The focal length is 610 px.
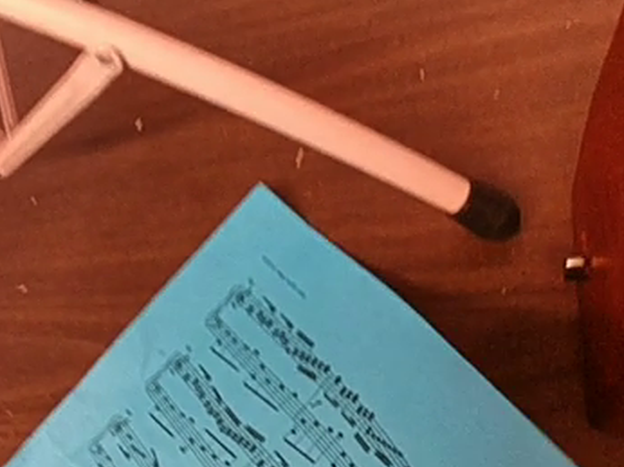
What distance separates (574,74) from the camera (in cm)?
25.5

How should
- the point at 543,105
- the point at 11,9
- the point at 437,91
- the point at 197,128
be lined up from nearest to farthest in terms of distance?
1. the point at 11,9
2. the point at 543,105
3. the point at 437,91
4. the point at 197,128

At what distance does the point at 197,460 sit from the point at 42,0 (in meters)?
0.180

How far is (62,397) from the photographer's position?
268 millimetres

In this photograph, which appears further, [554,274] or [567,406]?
[554,274]

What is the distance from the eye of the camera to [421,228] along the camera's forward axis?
0.247 m

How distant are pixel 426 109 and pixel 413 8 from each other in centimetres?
6.9

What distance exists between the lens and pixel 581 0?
272 millimetres

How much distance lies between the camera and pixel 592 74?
0.252m

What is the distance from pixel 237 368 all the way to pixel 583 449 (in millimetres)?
138

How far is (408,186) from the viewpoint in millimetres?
214

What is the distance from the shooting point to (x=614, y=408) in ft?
0.563

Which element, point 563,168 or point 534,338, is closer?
point 534,338

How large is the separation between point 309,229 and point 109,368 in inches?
4.39

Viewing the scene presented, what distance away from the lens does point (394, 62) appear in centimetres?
29.2

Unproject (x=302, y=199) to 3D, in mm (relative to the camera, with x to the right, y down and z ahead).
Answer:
(-4, -15, 273)

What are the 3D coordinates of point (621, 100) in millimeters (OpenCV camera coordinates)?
(81, -35, 145)

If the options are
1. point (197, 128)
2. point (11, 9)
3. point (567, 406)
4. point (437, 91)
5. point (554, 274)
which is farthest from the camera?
point (197, 128)

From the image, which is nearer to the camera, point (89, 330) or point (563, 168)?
point (563, 168)

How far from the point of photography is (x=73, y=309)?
0.954 ft

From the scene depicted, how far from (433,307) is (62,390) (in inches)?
6.97

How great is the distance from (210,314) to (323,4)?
7.30 inches

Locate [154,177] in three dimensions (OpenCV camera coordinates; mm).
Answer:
(-82, -30, 311)
